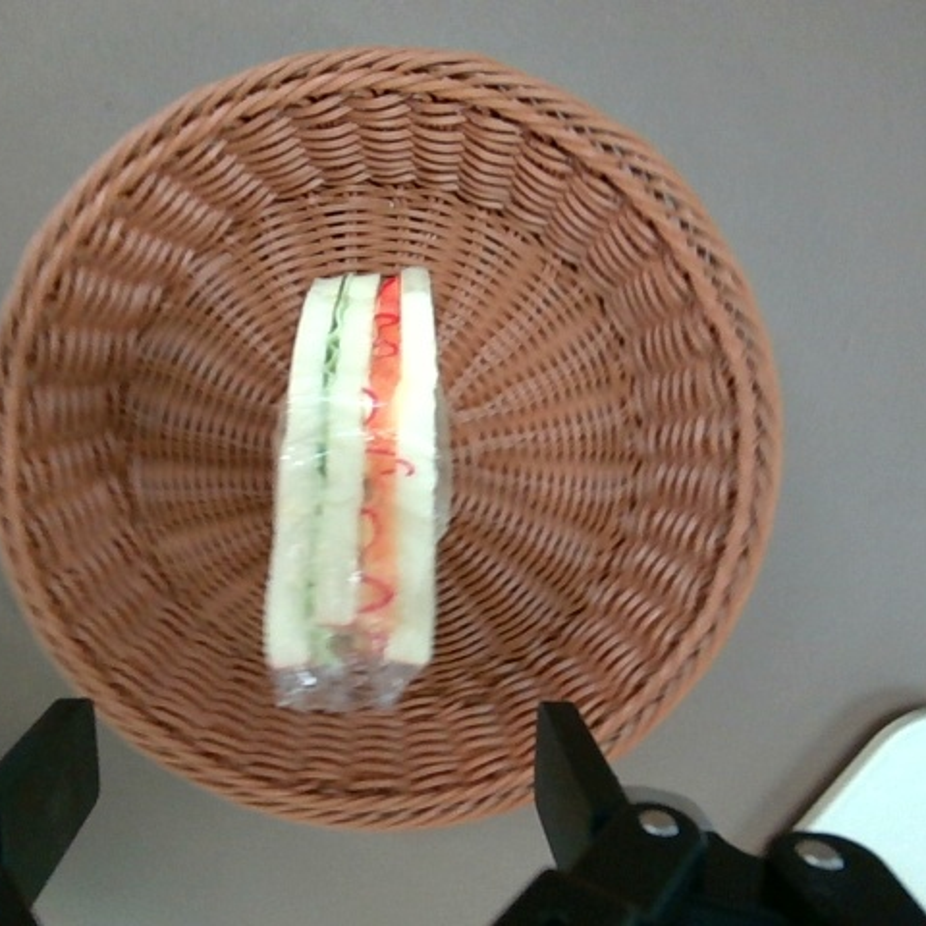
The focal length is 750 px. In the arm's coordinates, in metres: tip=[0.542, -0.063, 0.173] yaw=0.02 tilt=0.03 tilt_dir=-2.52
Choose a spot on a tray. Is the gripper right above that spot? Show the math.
Tray: pixel (913, 813)
Where the gripper would land: (337, 631)
Error right in the picture ~ 0.263 m
Error up in the picture ~ -0.148 m
Picture right, in the arm's axes = (cos(yaw), sin(yaw)) = (cos(0.02), sin(0.02)) = (1.000, 0.020)
Picture up, in the arm's axes = (-sin(yaw), cos(yaw)) = (-0.020, 1.000)
Move = error right * picture right + error up * picture up = 0.263 * (1.000, 0.020) + (-0.148) * (-0.020, 1.000) = (0.266, -0.143) m
New position = tip + move = (0.542, -0.063) + (0.266, -0.143) = (0.808, -0.206) m
Length of the move = sqrt(0.266**2 + (-0.143)**2) = 0.302 m
Lined up (within 0.02 m)? 0.302 >= 0.02, so no
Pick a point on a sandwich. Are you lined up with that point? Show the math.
Sandwich: pixel (357, 492)
Where the gripper would land: (337, 631)
Error right in the picture ~ 0.006 m
Error up in the picture ~ 0.033 m
Picture right, in the arm's axes = (cos(yaw), sin(yaw)) = (cos(0.02), sin(0.02)) = (1.000, 0.020)
Picture up, in the arm's axes = (-sin(yaw), cos(yaw)) = (-0.020, 1.000)
Move = error right * picture right + error up * picture up = 0.006 * (1.000, 0.020) + 0.033 * (-0.020, 1.000) = (0.005, 0.033) m
New position = tip + move = (0.542, -0.063) + (0.005, 0.033) = (0.547, -0.030) m
Length of the move = sqrt(0.005**2 + 0.033**2) = 0.033 m
Lined up (within 0.02 m)? 0.033 >= 0.02, so no
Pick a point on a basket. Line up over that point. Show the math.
Basket: pixel (604, 253)
Where the gripper would land: (337, 631)
Error right in the picture ~ 0.096 m
Error up in the picture ~ 0.109 m
Picture right, in the arm's axes = (cos(yaw), sin(yaw)) = (cos(0.02), sin(0.02)) = (1.000, 0.020)
Picture up, in the arm's axes = (-sin(yaw), cos(yaw)) = (-0.020, 1.000)
Move = error right * picture right + error up * picture up = 0.096 * (1.000, 0.020) + 0.109 * (-0.020, 1.000) = (0.094, 0.111) m
New position = tip + move = (0.542, -0.063) + (0.094, 0.111) = (0.636, 0.048) m
Length of the move = sqrt(0.094**2 + 0.111**2) = 0.145 m
Lined up to begin with (within 0.02 m)? 0.145 >= 0.02, so no
